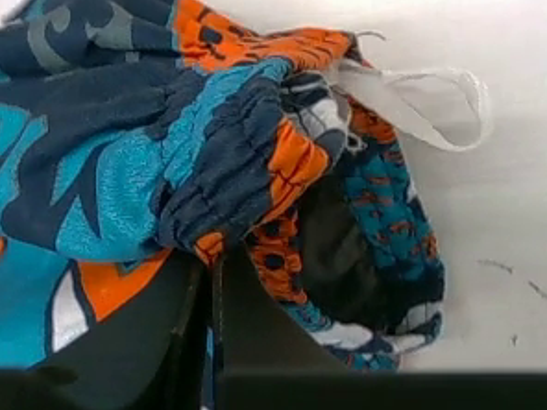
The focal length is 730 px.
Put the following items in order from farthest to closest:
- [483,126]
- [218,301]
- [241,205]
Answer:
[483,126] > [241,205] > [218,301]

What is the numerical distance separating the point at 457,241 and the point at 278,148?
8.64 inches

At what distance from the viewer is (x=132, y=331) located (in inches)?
3.54

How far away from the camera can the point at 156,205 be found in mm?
134

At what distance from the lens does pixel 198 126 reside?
137mm

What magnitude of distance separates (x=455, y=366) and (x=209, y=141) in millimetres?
254

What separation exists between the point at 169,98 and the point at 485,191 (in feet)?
0.702

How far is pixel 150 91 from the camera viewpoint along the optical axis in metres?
0.153

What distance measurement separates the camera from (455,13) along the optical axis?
312 mm

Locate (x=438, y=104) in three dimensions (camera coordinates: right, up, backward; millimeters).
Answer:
(73, 45, -322)

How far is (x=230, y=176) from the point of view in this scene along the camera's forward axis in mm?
132

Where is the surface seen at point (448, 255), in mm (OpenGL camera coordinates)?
(80, -23, -339)

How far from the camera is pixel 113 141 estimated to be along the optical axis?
0.479 ft

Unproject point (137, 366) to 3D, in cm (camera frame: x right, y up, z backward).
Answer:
(-1.4, -1.7, -7.7)

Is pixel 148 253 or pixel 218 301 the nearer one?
pixel 218 301

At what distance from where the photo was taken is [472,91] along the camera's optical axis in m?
0.319

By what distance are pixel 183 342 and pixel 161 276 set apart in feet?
0.074

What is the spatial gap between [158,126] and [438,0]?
20.6cm

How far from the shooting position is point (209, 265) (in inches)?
4.77

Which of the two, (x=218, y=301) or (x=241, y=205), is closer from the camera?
(x=218, y=301)

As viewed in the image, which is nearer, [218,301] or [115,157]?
[218,301]

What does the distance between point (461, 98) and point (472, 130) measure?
0.015 meters

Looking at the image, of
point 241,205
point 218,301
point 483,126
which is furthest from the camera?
point 483,126
